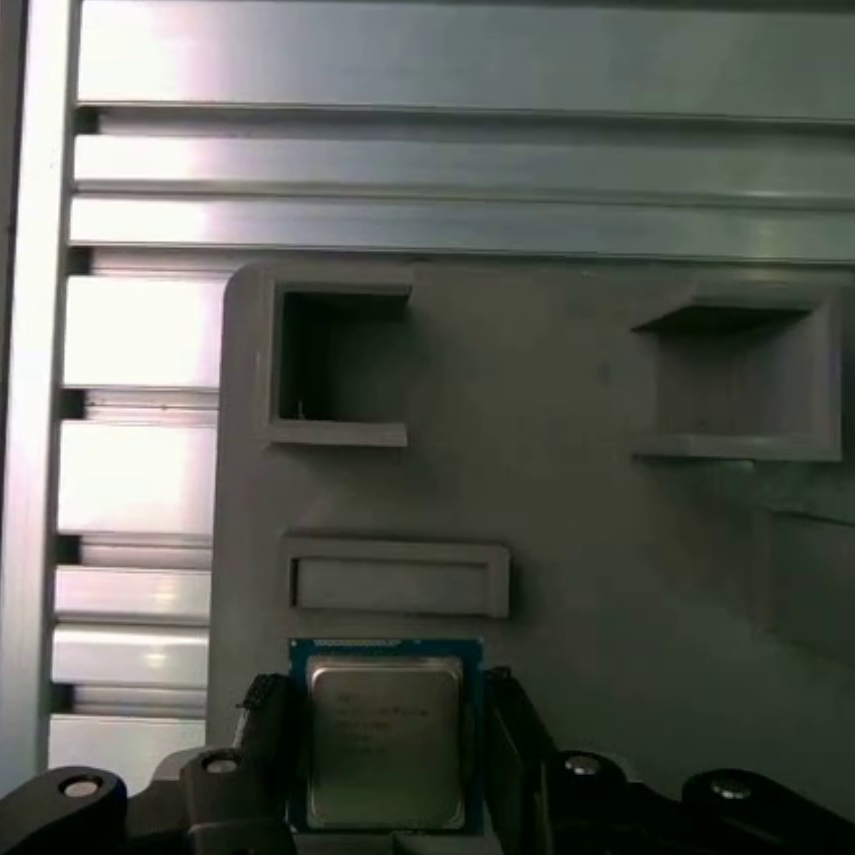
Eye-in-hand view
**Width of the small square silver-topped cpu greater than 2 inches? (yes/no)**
no

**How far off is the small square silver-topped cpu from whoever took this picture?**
5.7 inches

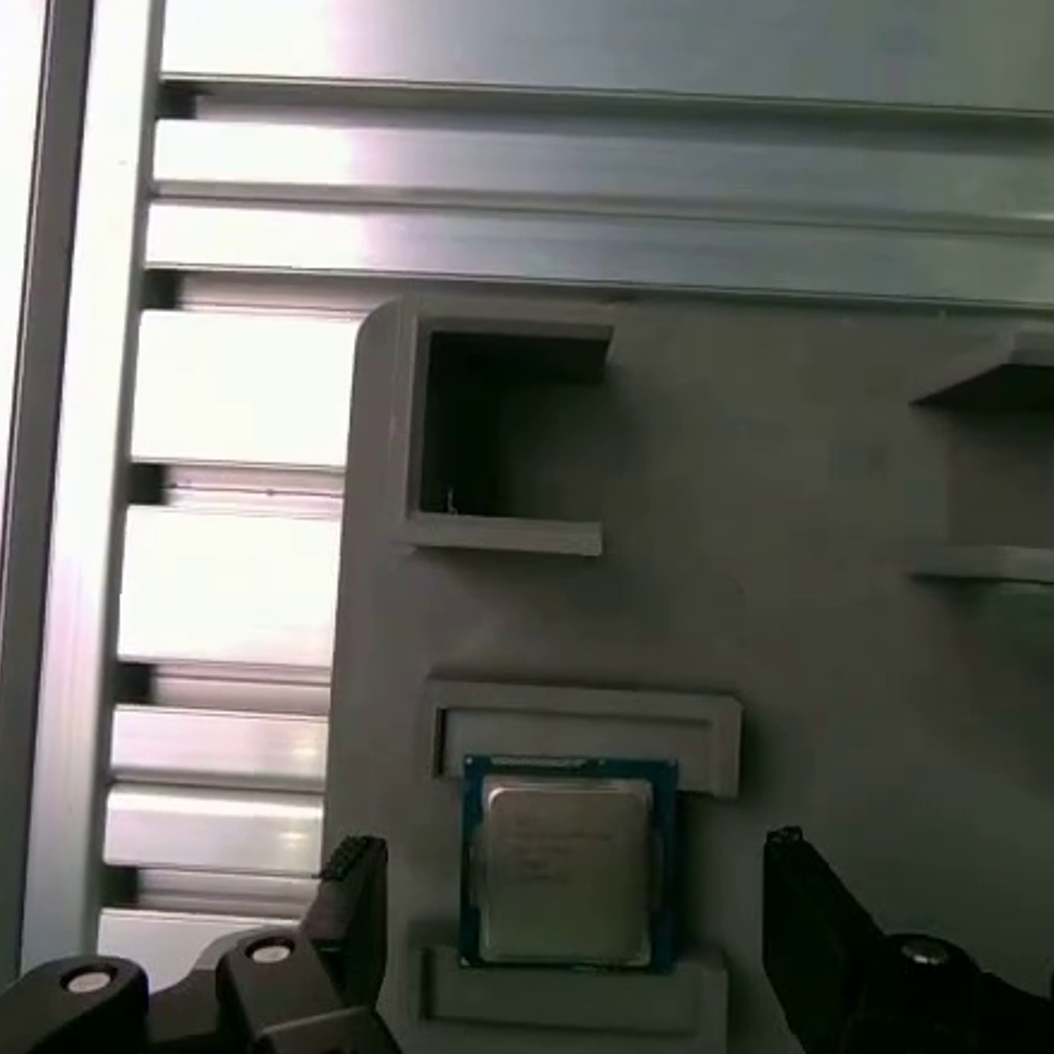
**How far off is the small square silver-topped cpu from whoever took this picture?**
6.5 inches

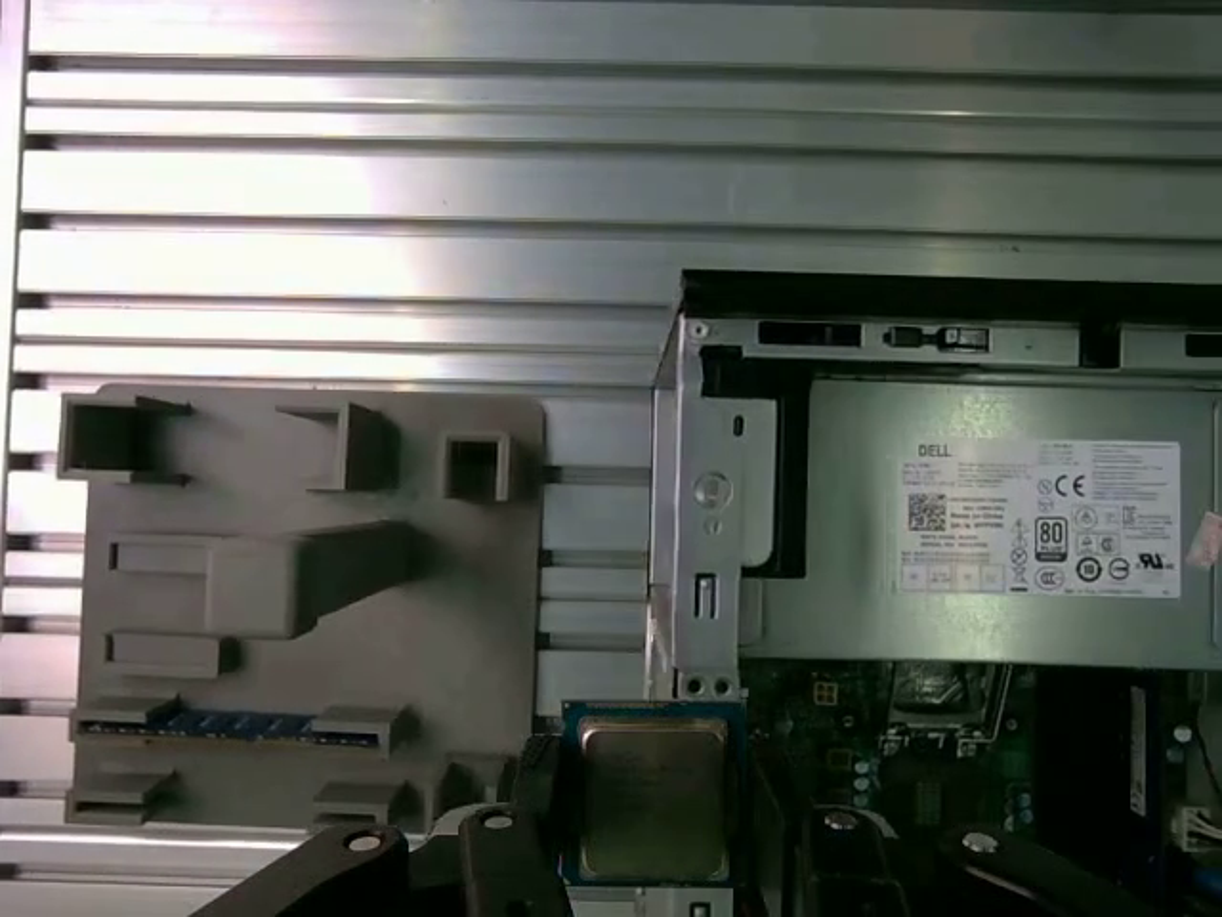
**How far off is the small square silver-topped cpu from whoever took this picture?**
5.8 inches

